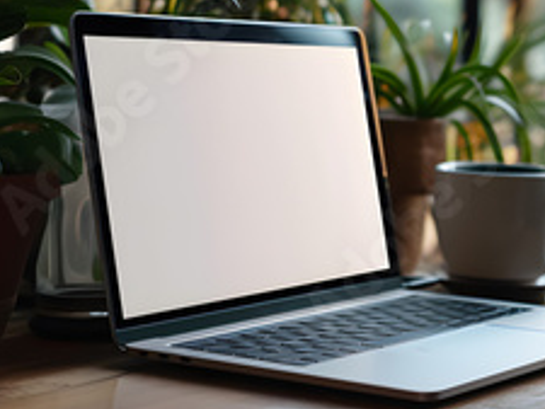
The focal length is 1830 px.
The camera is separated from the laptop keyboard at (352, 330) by 1.15 meters.
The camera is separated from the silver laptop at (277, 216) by 1.22 meters.
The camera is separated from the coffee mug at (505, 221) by 1.31 meters.
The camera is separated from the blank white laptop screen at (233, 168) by 1.19 meters.
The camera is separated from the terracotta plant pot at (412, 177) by 1.44 meters.
